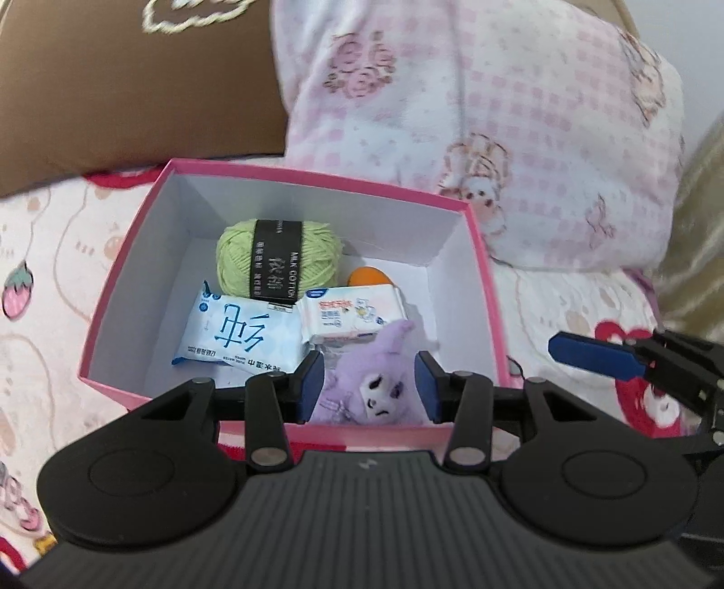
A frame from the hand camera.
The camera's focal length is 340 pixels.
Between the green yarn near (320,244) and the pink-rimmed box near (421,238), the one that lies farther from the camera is the pink-rimmed box.
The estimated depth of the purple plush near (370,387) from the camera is 25cm.
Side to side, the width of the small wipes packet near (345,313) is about 5cm.
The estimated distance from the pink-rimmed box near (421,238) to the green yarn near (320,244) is 11cm.
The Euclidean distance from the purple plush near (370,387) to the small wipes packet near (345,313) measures 6cm.
